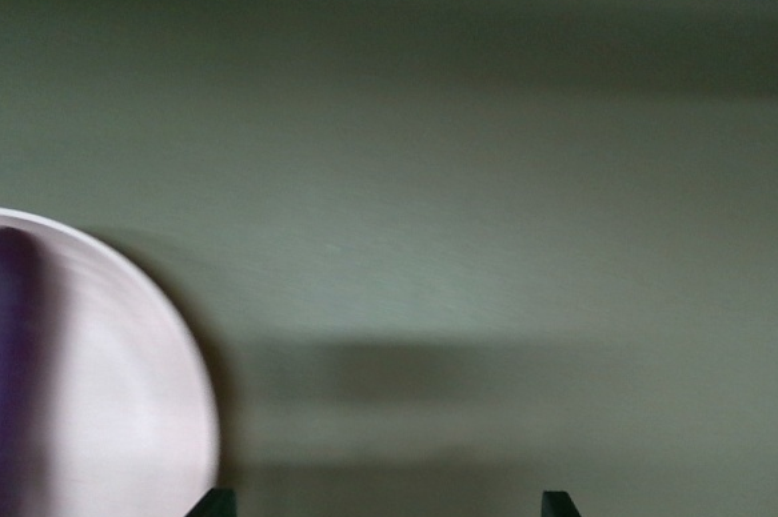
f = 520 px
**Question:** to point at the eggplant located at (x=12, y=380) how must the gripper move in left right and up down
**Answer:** 16.2 centimetres left, then 2.6 centimetres up.

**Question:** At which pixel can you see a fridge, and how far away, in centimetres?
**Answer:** Can't see any fridge.

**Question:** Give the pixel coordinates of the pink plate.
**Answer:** (x=120, y=420)

